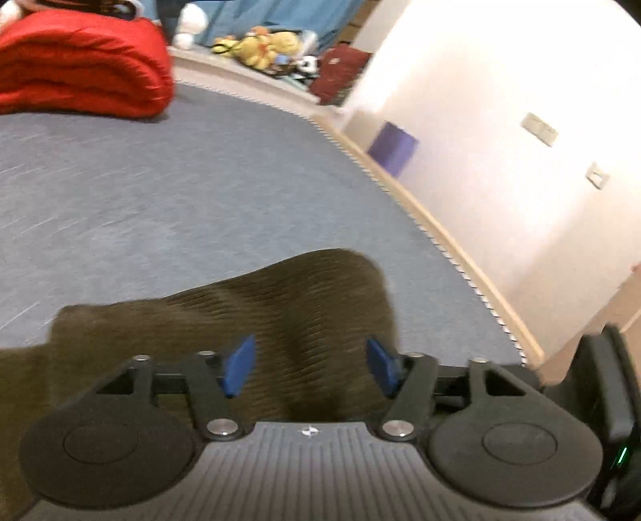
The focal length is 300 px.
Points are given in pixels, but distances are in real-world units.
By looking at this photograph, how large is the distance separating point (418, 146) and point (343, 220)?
1.020 meters

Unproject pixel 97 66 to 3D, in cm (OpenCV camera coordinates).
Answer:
(-50.7, -47.5, 44.1)

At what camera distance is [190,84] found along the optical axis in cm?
104.4

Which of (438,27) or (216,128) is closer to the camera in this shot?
(216,128)

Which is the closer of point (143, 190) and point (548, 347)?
point (143, 190)

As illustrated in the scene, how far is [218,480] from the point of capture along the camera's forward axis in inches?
1.68

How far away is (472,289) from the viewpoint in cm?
79.7

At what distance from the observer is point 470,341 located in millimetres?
567

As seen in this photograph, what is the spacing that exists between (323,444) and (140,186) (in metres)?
0.501

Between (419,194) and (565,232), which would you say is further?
(419,194)

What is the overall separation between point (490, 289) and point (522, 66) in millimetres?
1130

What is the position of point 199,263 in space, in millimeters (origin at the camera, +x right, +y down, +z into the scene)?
(-148, -5, 374)

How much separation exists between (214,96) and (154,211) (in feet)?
3.059

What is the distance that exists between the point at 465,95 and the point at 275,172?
115.9cm

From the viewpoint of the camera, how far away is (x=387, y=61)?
4.428 feet

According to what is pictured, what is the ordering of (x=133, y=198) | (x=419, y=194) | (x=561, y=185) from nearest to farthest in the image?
1. (x=133, y=198)
2. (x=561, y=185)
3. (x=419, y=194)

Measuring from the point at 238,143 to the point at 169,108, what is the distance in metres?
0.285

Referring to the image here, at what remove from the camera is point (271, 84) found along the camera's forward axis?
49.37 inches

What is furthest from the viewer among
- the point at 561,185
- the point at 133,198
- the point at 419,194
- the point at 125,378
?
the point at 419,194

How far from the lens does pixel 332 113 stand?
1.524 metres

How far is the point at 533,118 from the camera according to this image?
0.926 metres

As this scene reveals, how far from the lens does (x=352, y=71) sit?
1.314m

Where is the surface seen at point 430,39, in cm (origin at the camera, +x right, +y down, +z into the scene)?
(68.8, -132.4, 125.8)
